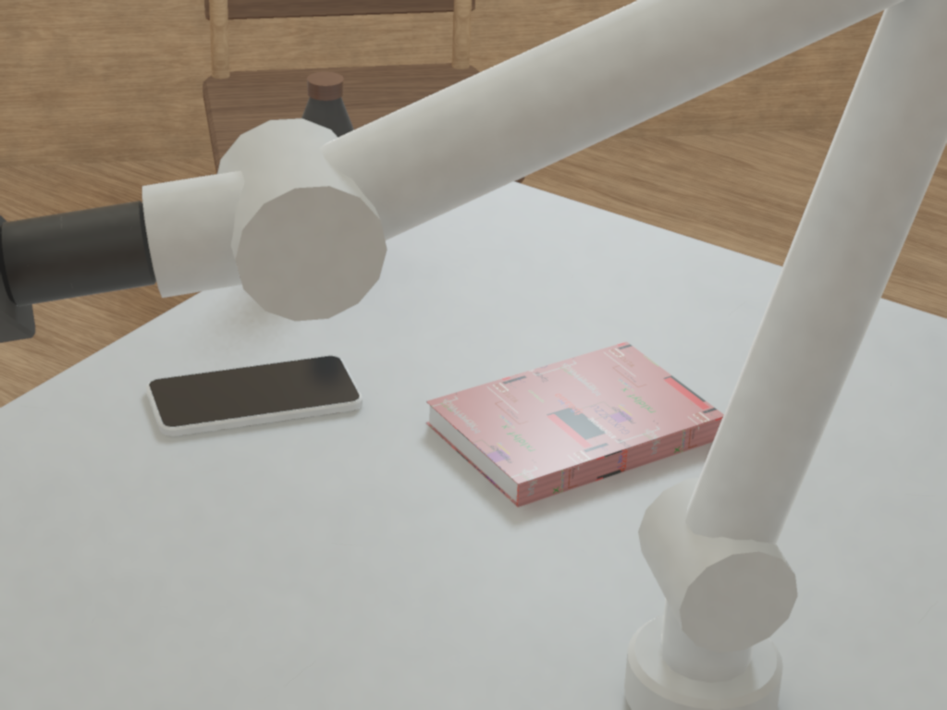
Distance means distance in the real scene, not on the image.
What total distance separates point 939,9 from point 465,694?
1.628ft

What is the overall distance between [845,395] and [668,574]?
0.433 metres

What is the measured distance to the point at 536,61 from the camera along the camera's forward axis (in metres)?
0.945

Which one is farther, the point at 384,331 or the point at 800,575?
the point at 384,331

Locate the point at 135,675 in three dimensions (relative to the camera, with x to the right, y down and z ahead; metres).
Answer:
(-0.206, 0.195, 1.211)

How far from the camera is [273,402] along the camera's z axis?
1470 millimetres

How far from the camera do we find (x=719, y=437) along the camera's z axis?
111.7 cm

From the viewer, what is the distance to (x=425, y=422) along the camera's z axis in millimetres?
1468

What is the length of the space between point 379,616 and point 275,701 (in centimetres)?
10.4

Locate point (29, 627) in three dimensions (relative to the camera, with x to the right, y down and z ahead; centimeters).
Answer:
(-27.8, 17.1, 124.7)

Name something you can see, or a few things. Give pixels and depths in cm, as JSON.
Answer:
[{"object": "book", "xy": [573, 422], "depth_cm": 143.9}]

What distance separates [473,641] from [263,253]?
16.33 inches

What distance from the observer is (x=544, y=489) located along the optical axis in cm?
138.5

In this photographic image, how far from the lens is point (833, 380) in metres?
1.079

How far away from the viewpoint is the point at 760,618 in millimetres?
1136

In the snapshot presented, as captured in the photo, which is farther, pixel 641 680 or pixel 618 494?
pixel 618 494

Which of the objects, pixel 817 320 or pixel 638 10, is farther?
pixel 817 320

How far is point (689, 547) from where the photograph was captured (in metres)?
1.128
